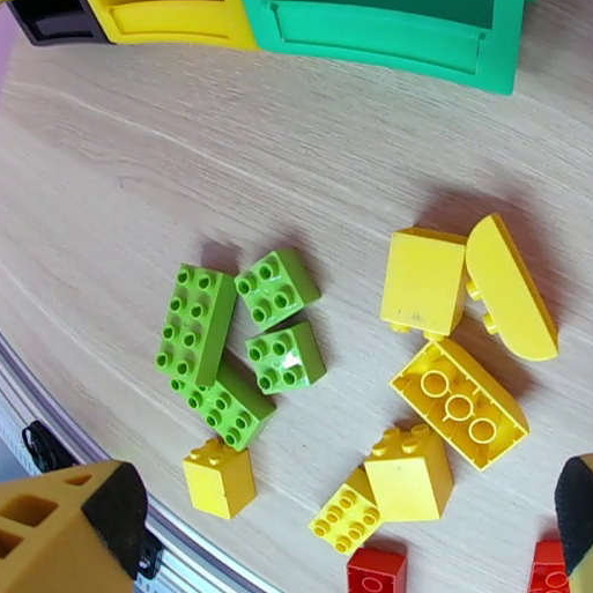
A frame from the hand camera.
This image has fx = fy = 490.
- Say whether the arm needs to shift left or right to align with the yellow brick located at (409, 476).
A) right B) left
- A
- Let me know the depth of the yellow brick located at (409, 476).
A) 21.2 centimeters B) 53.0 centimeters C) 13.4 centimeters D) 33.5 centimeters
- A
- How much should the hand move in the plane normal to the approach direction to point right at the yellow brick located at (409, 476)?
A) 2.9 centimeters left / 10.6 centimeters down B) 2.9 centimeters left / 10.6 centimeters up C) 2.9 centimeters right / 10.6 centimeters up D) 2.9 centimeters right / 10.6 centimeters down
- D
